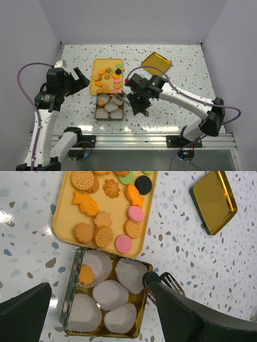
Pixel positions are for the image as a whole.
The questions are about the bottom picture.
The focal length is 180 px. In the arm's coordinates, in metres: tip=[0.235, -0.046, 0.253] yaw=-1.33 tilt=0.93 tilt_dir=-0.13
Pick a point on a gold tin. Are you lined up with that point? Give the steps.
Gold tin: pixel (68, 296)
Going straight down, the gripper lands at: (55, 267)
Error right in the picture ≈ 0.021 m
Error up in the picture ≈ -0.054 m
Picture right, in the arm's axes = (cos(yaw), sin(yaw)) = (cos(-1.33), sin(-1.33)) = (0.238, -0.971)
Picture up, in the arm's axes = (-sin(yaw), cos(yaw)) = (0.971, 0.238)
Move = error right · picture right + error up · picture up = 0.021 · (0.238, -0.971) + (-0.054) · (0.971, 0.238) = (-0.047, -0.033) m
Goal = tip + move = (0.235, -0.046) + (-0.047, -0.033) = (0.188, -0.079) m
Distance to move = √((-0.047)² + (-0.033)²) = 0.057 m
Lined up (within 0.02 m)? 0.057 ≥ 0.02, so no
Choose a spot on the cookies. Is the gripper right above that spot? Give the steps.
Cookies: pixel (111, 188)
Going straight down, the gripper lands at: (55, 267)
Error right in the picture ≈ 0.119 m
Error up in the picture ≈ 0.177 m
Picture right, in the arm's axes = (cos(yaw), sin(yaw)) = (cos(-1.33), sin(-1.33)) = (0.238, -0.971)
Picture up, in the arm's axes = (-sin(yaw), cos(yaw)) = (0.971, 0.238)
Move = error right · picture right + error up · picture up = 0.119 · (0.238, -0.971) + 0.177 · (0.971, 0.238) = (0.200, -0.073) m
Goal = tip + move = (0.235, -0.046) + (0.200, -0.073) = (0.435, -0.119) m
Distance to move = √(0.200² + (-0.073)²) = 0.213 m
Lined up (within 0.02 m)? 0.213 ≥ 0.02, so no
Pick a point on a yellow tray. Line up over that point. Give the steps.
Yellow tray: pixel (65, 223)
Going straight down, the gripper lands at: (55, 267)
Error right in the picture ≈ 0.020 m
Error up in the picture ≈ 0.093 m
Picture right, in the arm's axes = (cos(yaw), sin(yaw)) = (cos(-1.33), sin(-1.33)) = (0.238, -0.971)
Picture up, in the arm's axes = (-sin(yaw), cos(yaw)) = (0.971, 0.238)
Move = error right · picture right + error up · picture up = 0.020 · (0.238, -0.971) + 0.093 · (0.971, 0.238) = (0.095, 0.003) m
Goal = tip + move = (0.235, -0.046) + (0.095, 0.003) = (0.330, -0.043) m
Distance to move = √(0.095² + 0.003²) = 0.095 m
Already lined up (within 0.02 m)? 0.095 ≥ 0.02, so no
